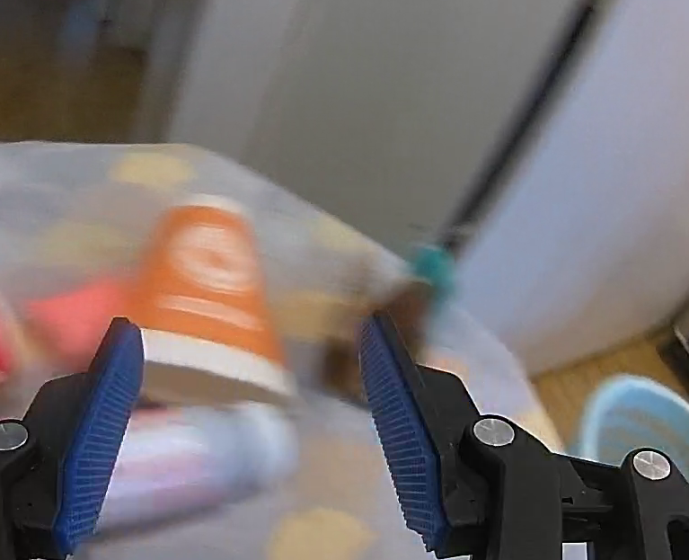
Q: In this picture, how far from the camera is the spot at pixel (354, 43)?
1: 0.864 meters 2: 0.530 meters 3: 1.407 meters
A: 1
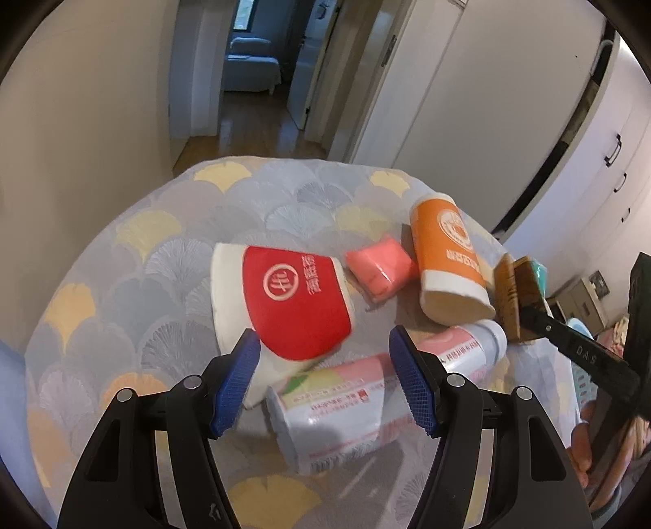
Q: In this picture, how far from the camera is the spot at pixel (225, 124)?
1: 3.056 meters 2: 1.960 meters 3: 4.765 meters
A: 2
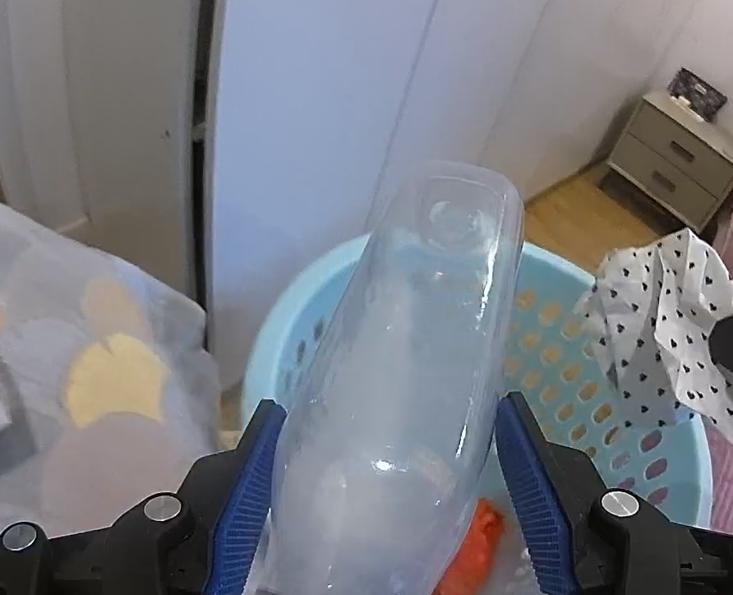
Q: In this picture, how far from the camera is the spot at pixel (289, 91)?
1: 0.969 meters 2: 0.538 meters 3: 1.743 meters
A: 2
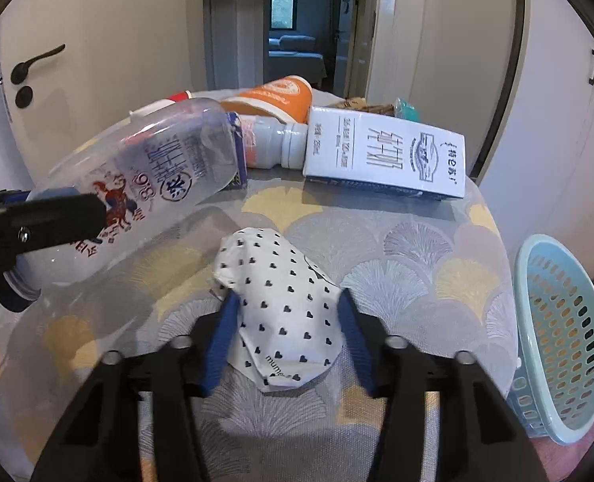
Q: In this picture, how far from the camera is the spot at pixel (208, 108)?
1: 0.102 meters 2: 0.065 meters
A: 1
